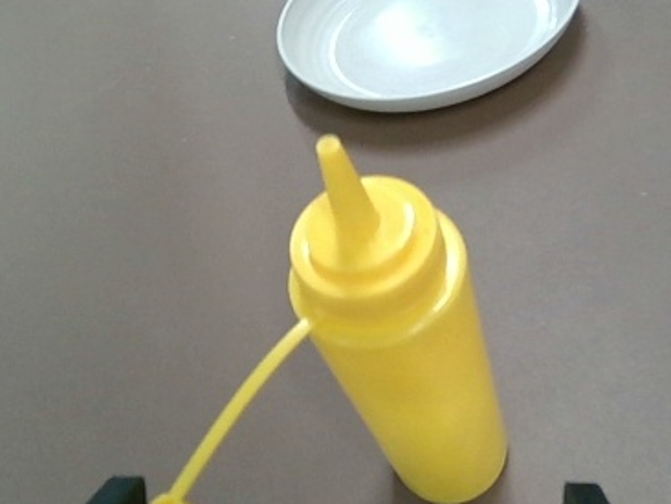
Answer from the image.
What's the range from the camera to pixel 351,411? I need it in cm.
roughly 31.3 centimeters
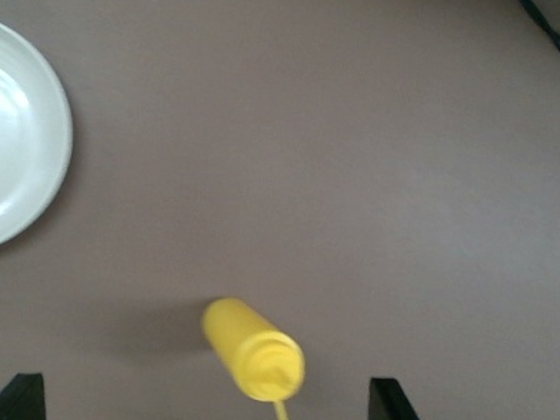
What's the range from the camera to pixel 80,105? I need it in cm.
roughly 47.0 centimeters
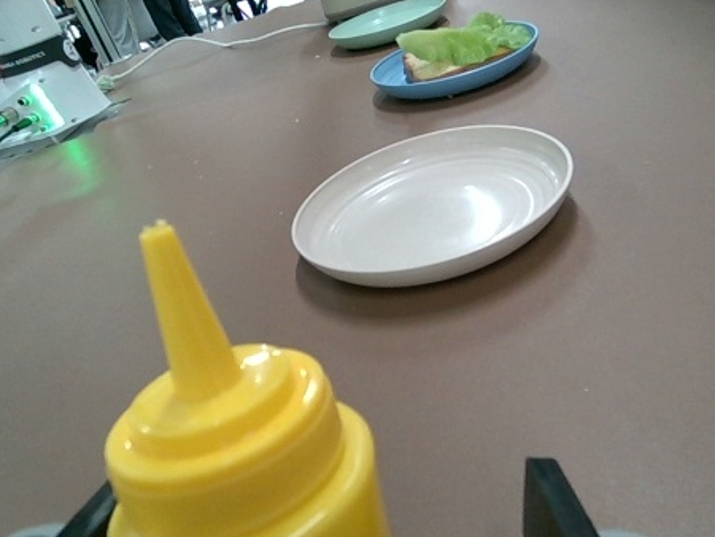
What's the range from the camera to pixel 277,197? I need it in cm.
roughly 55.9 centimeters
